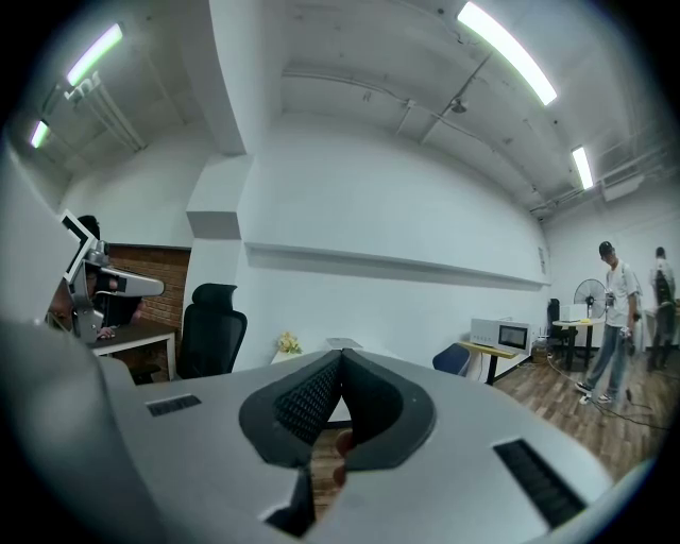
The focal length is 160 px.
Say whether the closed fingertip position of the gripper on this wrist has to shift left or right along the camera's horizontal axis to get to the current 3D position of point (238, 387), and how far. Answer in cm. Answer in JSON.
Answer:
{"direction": "left", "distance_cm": 4.0}

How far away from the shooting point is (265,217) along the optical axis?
104.9 cm

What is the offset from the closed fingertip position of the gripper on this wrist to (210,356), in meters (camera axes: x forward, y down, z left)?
(0.557, 0.405, 0.696)

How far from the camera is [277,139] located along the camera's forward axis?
1.17m

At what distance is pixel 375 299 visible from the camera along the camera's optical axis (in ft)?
4.19

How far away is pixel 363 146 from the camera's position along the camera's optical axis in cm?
132.7

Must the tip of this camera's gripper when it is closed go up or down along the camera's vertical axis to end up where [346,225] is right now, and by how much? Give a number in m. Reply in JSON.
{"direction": "up", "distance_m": 0.391}

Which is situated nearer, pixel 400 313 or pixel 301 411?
pixel 301 411

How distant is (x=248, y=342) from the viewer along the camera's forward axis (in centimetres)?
104.1

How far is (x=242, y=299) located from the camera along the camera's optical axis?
3.411 feet

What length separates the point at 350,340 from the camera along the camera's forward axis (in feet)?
3.54

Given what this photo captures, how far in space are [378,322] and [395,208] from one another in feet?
3.15

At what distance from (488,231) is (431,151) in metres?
1.19

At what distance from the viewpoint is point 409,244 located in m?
1.24

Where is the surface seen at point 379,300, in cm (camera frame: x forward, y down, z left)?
(128.4, 23.4, -31.7)

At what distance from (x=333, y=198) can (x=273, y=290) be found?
0.83m

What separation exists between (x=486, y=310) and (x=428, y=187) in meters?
1.59

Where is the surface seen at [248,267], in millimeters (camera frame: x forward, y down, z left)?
(1107, -33, 700)

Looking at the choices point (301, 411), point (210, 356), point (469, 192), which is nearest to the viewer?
point (301, 411)

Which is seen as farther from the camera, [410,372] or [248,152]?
[248,152]

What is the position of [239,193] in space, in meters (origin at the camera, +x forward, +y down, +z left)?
(0.862, -0.495, 0.646)

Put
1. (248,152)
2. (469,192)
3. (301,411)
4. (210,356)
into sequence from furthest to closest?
(469,192), (248,152), (210,356), (301,411)

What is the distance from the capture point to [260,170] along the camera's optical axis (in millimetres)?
1094

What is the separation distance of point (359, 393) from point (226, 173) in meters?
1.35

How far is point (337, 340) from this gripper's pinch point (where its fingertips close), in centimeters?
105.4

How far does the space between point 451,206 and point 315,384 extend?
193.2cm

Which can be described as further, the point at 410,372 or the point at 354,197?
the point at 354,197
